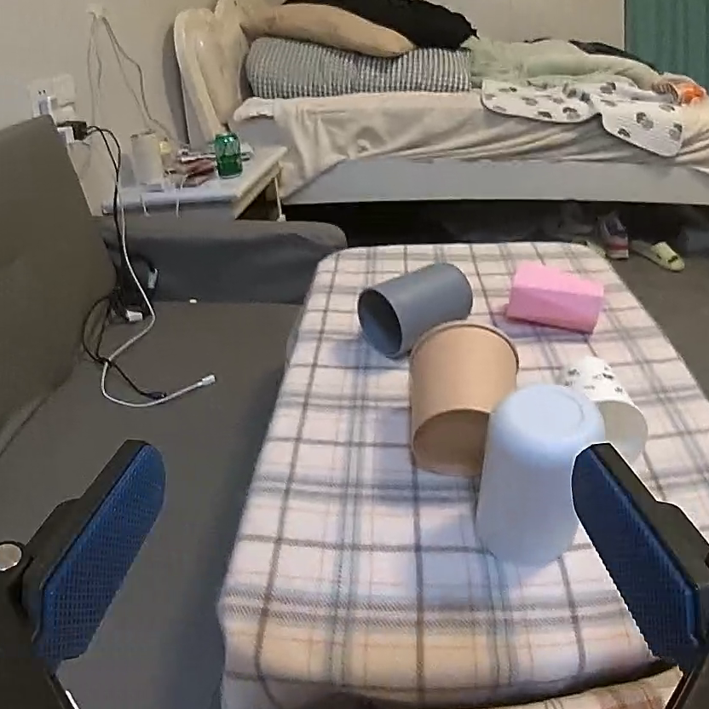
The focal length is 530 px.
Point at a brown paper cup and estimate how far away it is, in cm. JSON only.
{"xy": [464, 365], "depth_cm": 36.4}
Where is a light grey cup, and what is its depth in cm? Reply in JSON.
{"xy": [397, 311], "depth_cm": 47.5}
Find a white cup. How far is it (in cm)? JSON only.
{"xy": [591, 377], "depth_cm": 36.3}
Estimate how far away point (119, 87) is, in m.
1.26
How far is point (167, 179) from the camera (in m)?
1.32
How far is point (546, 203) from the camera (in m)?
2.00
